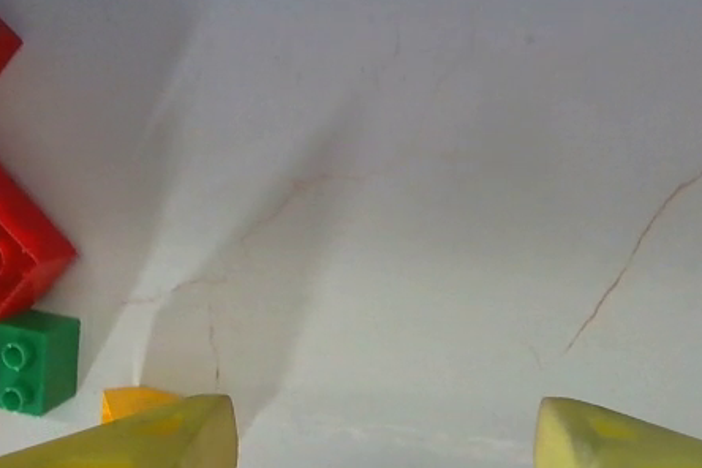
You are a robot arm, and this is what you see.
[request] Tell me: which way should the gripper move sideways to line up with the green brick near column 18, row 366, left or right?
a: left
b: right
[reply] a
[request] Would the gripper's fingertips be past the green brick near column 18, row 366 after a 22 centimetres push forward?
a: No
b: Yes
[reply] b
